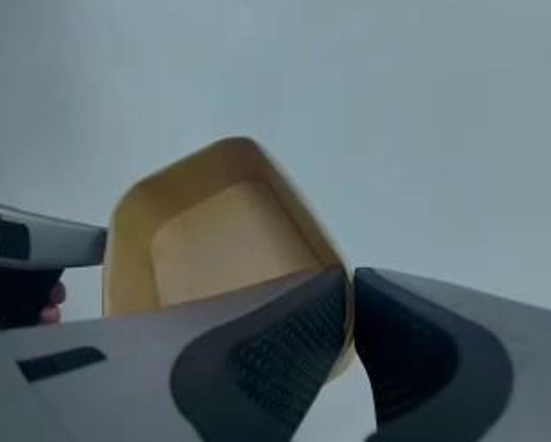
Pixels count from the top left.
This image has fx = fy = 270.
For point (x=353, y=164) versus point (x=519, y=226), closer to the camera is point (x=519, y=226).
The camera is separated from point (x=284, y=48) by 18.3 inches.
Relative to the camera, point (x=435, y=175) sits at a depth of 12.6 inches.
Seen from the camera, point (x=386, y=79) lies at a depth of 13.9 inches.
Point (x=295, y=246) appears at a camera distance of 6.7 inches.
